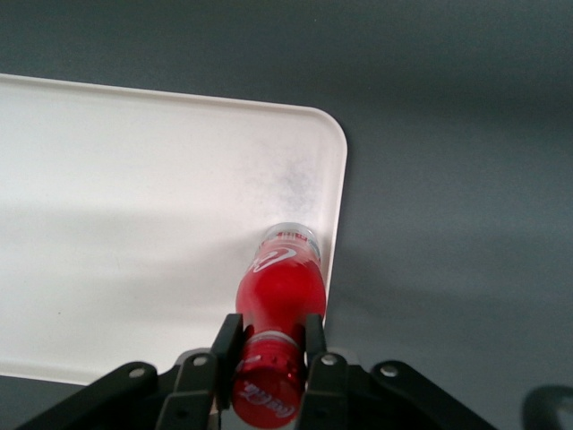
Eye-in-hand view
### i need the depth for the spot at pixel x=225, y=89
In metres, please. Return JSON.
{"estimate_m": 0.287}

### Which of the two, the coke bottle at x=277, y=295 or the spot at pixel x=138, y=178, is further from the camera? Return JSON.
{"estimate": "spot at pixel x=138, y=178"}

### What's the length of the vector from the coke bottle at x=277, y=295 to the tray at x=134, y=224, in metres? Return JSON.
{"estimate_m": 0.195}

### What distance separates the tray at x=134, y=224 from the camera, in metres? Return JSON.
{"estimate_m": 0.303}

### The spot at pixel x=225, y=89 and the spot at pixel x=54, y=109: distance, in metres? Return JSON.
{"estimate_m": 0.148}

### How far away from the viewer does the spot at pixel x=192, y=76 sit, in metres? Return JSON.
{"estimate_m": 0.286}

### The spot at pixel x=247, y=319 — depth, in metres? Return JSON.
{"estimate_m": 0.153}

